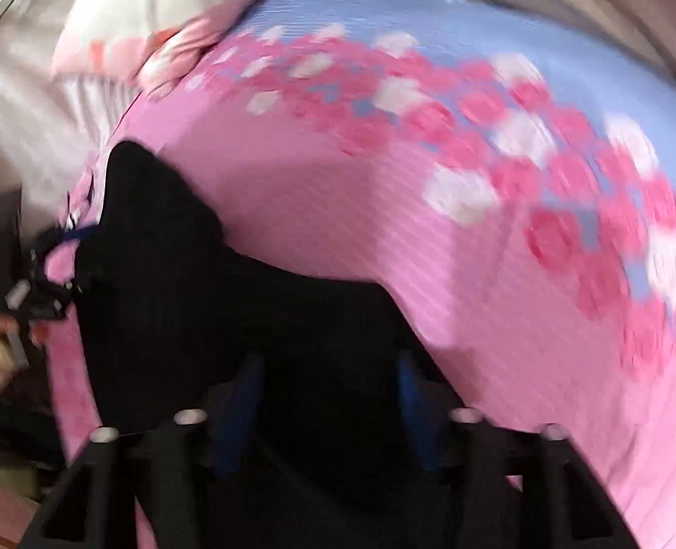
How far does the camera sit from the surface at 203,193? Roughly is fine.
Roughly 26 centimeters
How much deeper does the surface at 400,282 sit in the image than the surface at 449,357? Roughly is fine.
Roughly 2 centimeters
Let me check the distance from the surface at 129,62 to the surface at 203,193. Roughly is fine.
Roughly 32 centimeters
The surface at 129,62 is further than the surface at 399,62 by how much? Roughly is fine.
Roughly 8 centimeters
Can you tell how far the surface at 201,185 is from the camera? Roughly is fine.
Roughly 26 centimeters
Camera-to-surface at 124,265 range? Roughly is fine.
Roughly 24 centimeters
